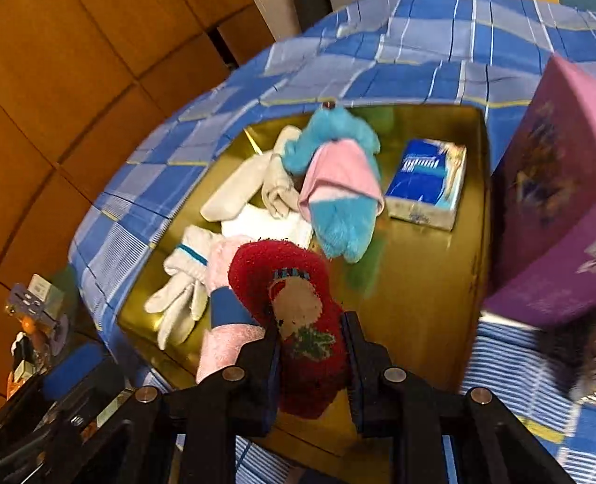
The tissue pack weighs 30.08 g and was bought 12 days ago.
Prompt: distance between the white glove at (177, 294) and the spot at pixel (428, 144)? Tell me briefly.
Response: The distance is about 24.8 centimetres.

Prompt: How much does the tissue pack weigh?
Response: The tissue pack weighs 30.08 g.

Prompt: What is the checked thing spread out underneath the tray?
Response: It is a tablecloth.

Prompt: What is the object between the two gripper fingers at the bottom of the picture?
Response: It is a fuzzy sock with a Christmas design.

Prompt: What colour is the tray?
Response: The tray is gold.

